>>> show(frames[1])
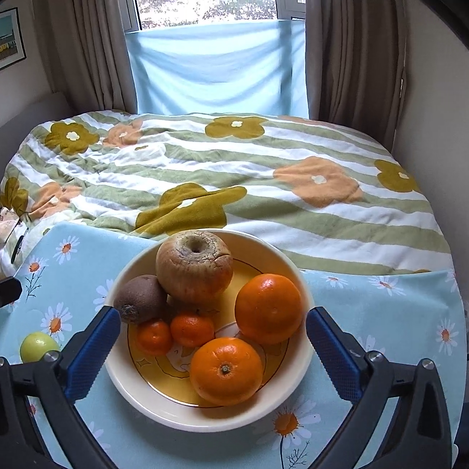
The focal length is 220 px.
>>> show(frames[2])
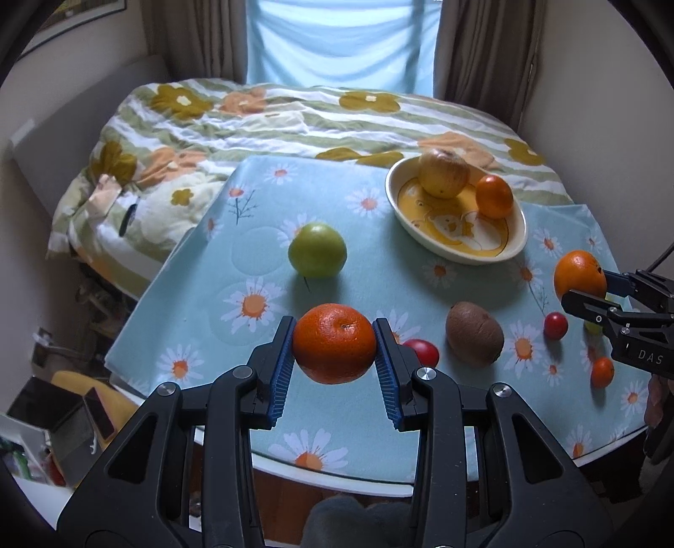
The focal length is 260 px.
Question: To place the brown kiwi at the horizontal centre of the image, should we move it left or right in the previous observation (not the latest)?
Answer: Right.

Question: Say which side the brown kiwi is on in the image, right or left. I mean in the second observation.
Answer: Right.

